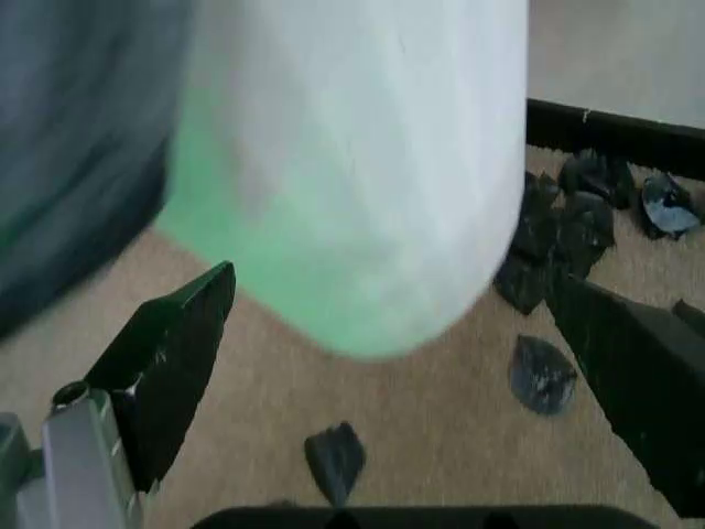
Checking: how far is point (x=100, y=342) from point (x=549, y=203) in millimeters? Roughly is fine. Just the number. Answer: 604
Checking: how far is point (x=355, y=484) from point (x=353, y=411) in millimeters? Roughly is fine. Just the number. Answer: 56
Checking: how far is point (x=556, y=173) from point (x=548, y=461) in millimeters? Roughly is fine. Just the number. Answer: 286
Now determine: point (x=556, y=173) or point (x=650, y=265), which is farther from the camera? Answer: point (x=556, y=173)
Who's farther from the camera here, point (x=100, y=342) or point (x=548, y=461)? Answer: point (x=100, y=342)
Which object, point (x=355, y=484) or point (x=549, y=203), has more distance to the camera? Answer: point (x=549, y=203)
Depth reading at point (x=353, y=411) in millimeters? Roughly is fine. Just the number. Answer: 386
